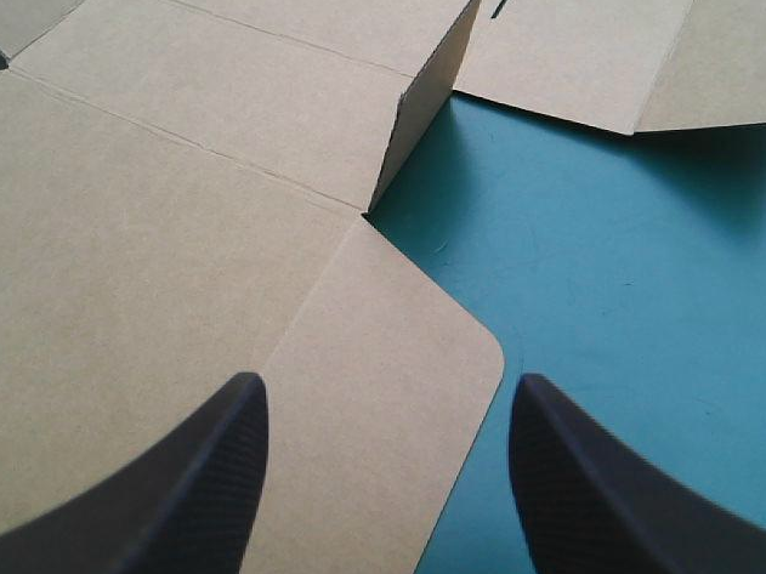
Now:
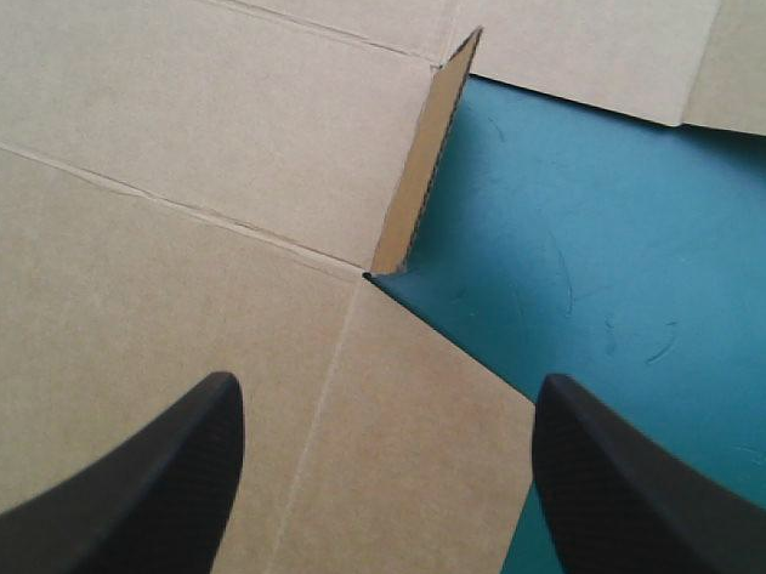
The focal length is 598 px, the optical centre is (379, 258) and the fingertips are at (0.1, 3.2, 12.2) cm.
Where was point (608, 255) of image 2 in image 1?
[573, 227]
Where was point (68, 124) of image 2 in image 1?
[155, 98]
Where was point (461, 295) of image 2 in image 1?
[442, 247]
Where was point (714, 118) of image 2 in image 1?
[658, 121]
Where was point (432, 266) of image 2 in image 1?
[421, 225]
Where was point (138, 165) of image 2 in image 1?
[199, 127]
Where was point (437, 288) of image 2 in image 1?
[423, 241]
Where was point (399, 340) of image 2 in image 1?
[382, 268]
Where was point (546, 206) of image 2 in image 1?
[524, 189]
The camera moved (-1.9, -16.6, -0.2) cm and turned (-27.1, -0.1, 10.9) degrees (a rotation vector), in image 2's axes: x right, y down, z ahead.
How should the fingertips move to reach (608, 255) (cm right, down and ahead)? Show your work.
Same point in image 1: (573, 227)
Lens distortion: small
With the camera's turn undone = (573, 227) rotated by (27.1, 0.1, -10.9) degrees = (566, -133)
Parallax in y = -133 - 255 = -388 px
Pixels from centre = -133 - 258 = -391 px
Depth = (focal length × move down - pixels from centre × move ahead) / parallax = (598 × (-16.6) - (-391) × (-0.2)) / (-388) = (-9926.8 - 78.2) / (-388) = -10005 / (-388) = 25.8 cm
Right of the camera = (x - centre x) × depth / focal length = (608 - 379) × 25.8 / 598 = 9.9 cm
Down from the camera = (y - centre y) × depth / focal length = (255 - 258) × 25.8 / 598 = -0.1 cm
Offset = (right, down, depth) - fingertips = (9.9, -0.1, 25.8) - (0.1, 3.2, 12.2) = (9.8, -3.3, 13.6) cm
Would closing now pinch that exact spot? no
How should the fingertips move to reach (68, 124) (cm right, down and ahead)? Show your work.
Same point in image 1: (155, 98)
Lens distortion: small
With the camera's turn undone = (155, 98) rotated by (27.1, 0.1, -10.9) degrees = (30, -212)
Parallax in y = -212 - 124 = -336 px
Pixels from centre = -212 - 258 = -470 px
Depth = (focal length × move down - pixels from centre × move ahead) / parallax = (598 × (-16.6) - (-470) × (-0.2)) / (-336) = (-9926.8 - 94) / (-336) = -10020.8 / (-336) = 29.8 cm
Right of the camera ≈ -15.3 cm
Down from the camera ≈ -6.6 cm
Offset = (right, down, depth) - fingertips = (-15.3, -6.6, 29.8) - (0.1, 3.2, 12.2) = (-15.4, -9.8, 17.6) cm
Would closing now pinch that exact spot? no
